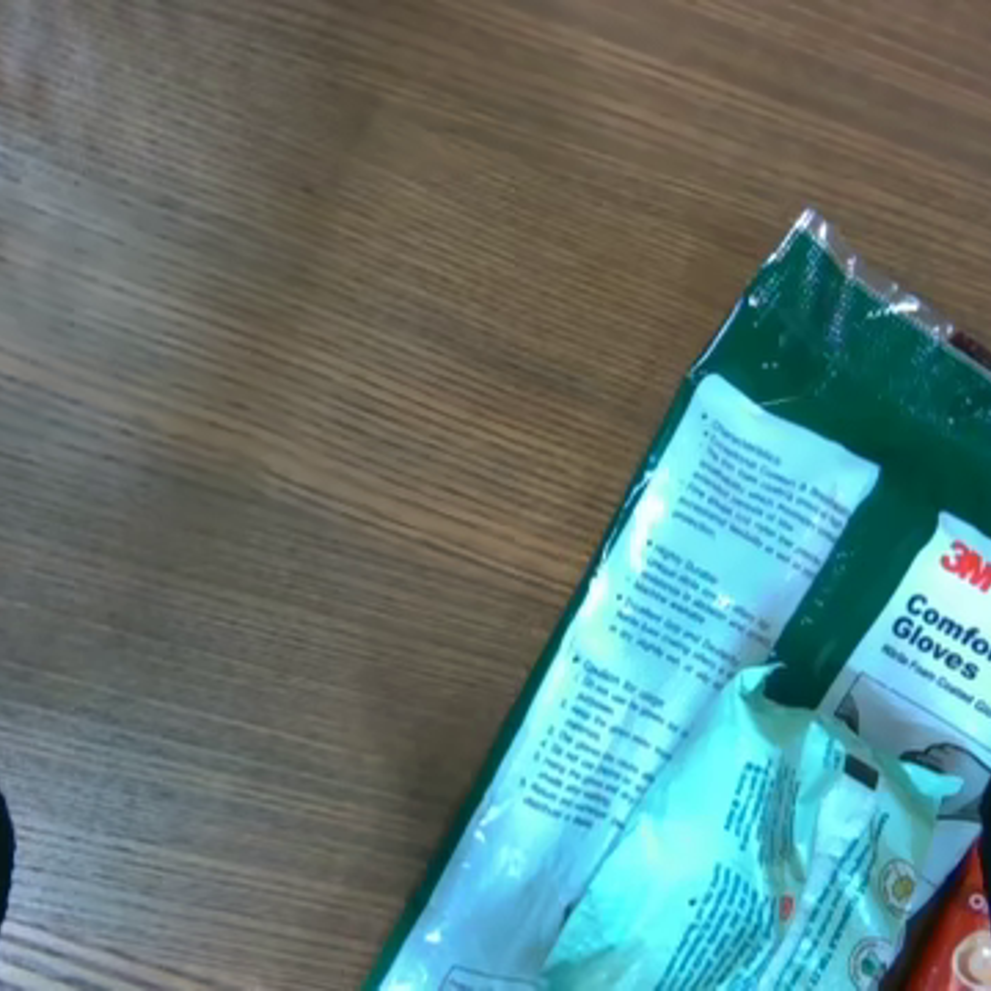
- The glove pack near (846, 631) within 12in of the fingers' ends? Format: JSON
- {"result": true}
